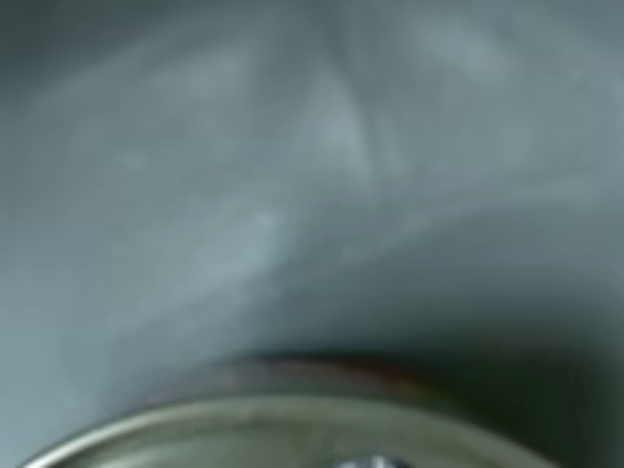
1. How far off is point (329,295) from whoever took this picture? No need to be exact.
It's about 4 inches away.
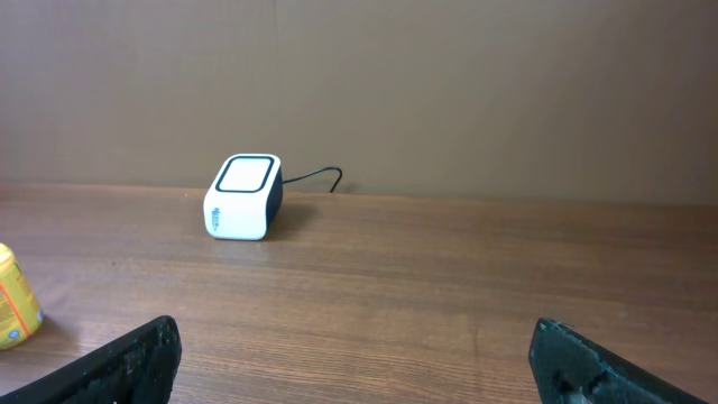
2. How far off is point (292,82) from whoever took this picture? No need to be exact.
It's about 24 inches away.
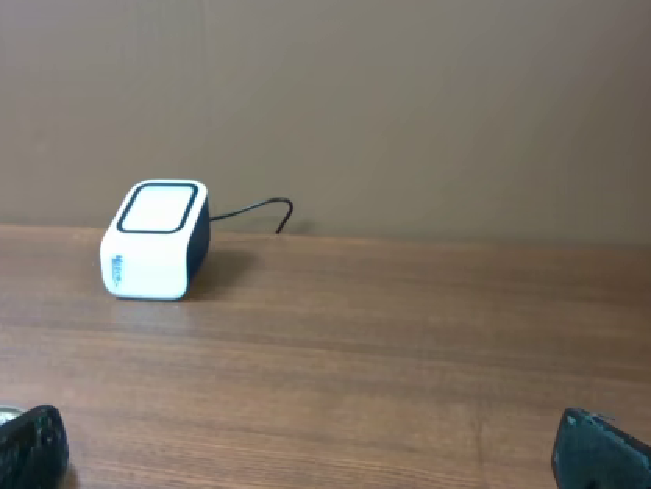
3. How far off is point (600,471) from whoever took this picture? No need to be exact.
It's about 3 inches away.
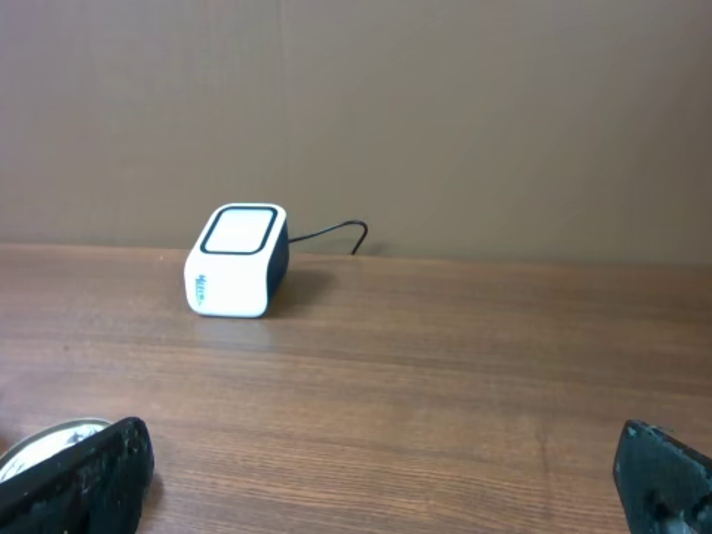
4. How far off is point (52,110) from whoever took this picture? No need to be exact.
It's about 26 inches away.
